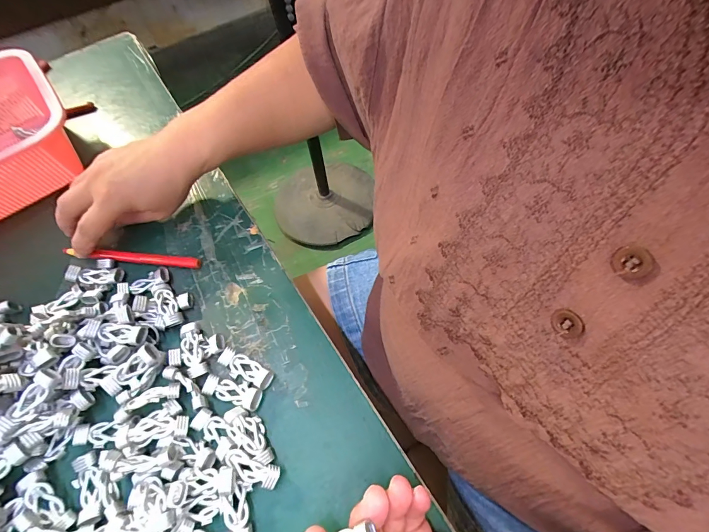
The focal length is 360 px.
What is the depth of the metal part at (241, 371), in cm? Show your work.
Edge pixels: (219, 356), (269, 385)
Real size across the view ≈ 4.5 cm
Size in pixels = √((269 − 219)² + (385 − 356)²) = 58 px
Distance from the camera = focal length × real size ÷ size in pixels = 360 × 4.5 ÷ 58 = 27.9 cm
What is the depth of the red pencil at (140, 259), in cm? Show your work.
Edge pixels: (64, 251), (201, 264)
Real size across the view ≈ 13.0 cm
Size in pixels = √((201 − 64)² + (264 − 251)²) = 138 px
Distance from the camera = focal length × real size ÷ size in pixels = 360 × 13.0 ÷ 138 = 33.9 cm
